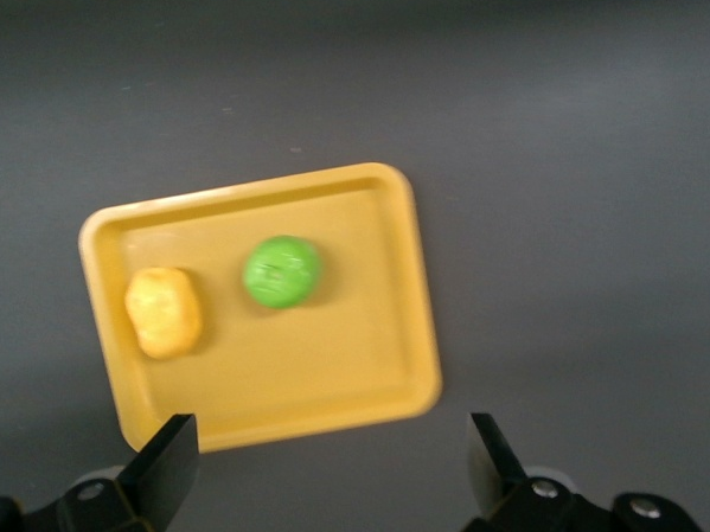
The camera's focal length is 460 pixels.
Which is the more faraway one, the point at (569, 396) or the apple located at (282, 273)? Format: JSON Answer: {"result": "point at (569, 396)"}
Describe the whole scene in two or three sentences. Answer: A yellow rectangular tray with rounded corners lies on a plain dark grey surface. In it are a round green object and a lumpy yellow-orange object, set apart from each other. Two black gripper fingers show at the bottom edge of the photo.
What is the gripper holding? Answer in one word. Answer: Nothing
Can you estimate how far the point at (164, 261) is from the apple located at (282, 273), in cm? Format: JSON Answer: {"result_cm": 14.9}
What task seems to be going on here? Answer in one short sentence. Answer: The robot seems to be picking items from a tray or placing them in it.
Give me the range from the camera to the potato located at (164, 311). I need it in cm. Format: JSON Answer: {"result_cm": 43.1}
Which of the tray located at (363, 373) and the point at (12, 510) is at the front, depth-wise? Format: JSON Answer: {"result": "point at (12, 510)"}
